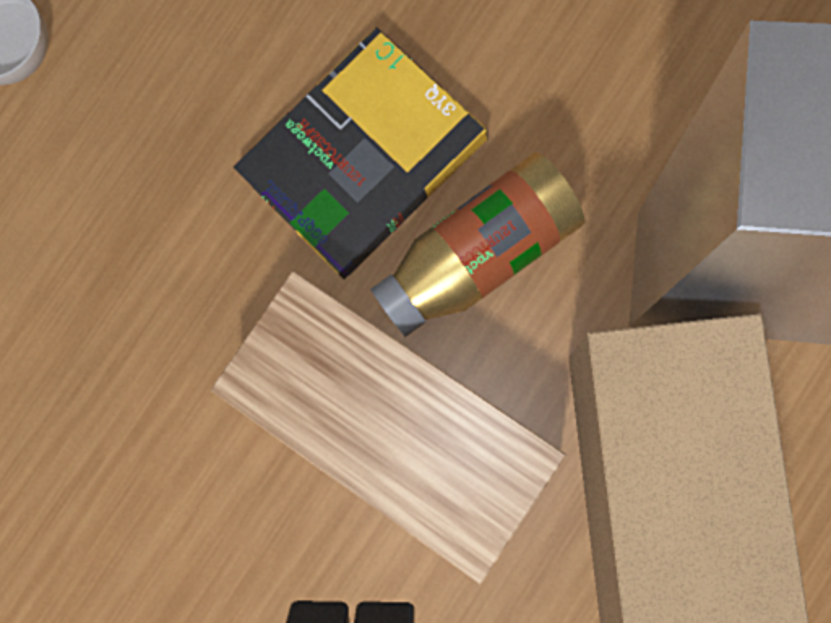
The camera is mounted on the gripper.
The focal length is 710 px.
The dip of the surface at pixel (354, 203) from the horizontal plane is 0°.
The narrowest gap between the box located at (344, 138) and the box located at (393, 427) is 12 mm.
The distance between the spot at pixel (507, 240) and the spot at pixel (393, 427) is 103 mm.
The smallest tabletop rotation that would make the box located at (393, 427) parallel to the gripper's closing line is 34°.
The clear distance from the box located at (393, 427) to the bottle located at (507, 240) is 4 mm.
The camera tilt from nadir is 13°.
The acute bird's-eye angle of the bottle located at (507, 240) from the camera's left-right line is 35°.
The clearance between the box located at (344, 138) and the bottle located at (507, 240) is 19 mm.
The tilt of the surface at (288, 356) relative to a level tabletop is 0°.
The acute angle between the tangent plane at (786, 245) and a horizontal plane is 90°.
